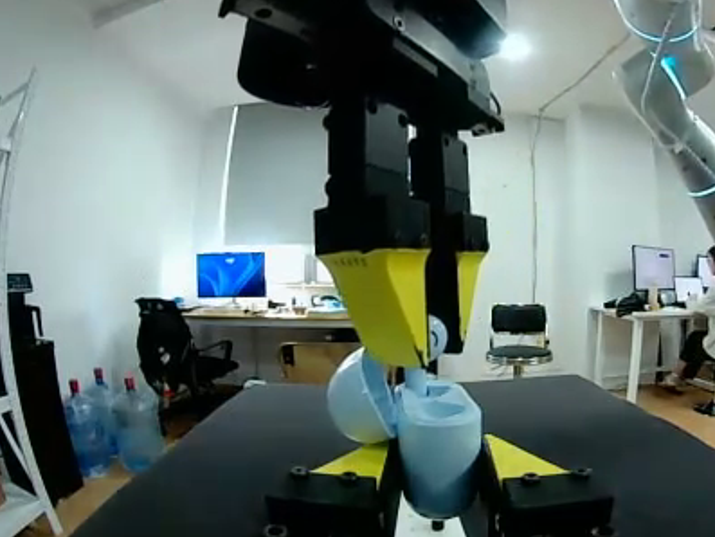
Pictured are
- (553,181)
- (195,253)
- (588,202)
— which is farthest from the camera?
(195,253)

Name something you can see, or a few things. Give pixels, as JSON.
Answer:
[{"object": "earbud", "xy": [436, 339]}]

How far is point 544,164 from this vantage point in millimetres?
2806

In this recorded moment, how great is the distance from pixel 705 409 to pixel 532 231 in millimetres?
1938

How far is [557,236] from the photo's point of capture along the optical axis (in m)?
2.764

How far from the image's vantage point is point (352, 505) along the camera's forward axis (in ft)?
0.222

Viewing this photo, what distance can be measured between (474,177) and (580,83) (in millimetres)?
1153

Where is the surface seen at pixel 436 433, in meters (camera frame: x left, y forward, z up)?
(-0.019, 0.090, -0.043)

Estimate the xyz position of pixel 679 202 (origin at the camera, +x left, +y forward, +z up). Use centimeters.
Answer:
(-290.2, 252.7, 69.0)

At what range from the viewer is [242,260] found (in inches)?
111.85

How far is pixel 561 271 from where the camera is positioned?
275.0 cm

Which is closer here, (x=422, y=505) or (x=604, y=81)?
(x=422, y=505)

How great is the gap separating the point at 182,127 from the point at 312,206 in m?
1.343

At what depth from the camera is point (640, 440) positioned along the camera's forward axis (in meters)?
0.334

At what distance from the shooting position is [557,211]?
277.4 cm

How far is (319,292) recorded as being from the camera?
291.1 cm

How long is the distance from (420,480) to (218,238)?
126.58 inches

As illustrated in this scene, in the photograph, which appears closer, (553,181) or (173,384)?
(173,384)
